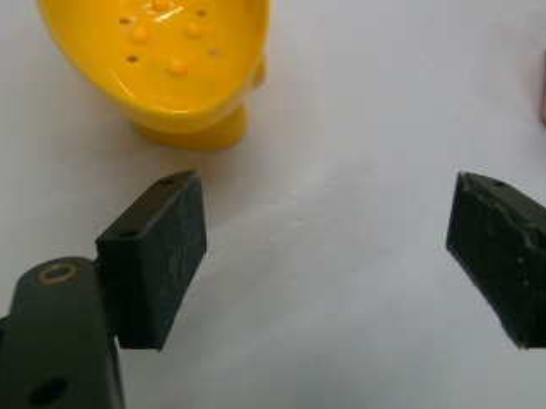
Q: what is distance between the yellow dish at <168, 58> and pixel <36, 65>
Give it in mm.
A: 64 millimeters.
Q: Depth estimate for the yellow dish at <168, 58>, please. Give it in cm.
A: 15.3 centimeters.
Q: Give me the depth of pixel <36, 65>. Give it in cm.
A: 17.1 centimeters.
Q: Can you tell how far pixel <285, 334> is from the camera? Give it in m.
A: 0.136 meters.
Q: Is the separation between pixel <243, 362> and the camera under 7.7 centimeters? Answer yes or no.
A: No.
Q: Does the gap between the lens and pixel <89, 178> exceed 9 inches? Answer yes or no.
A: No.
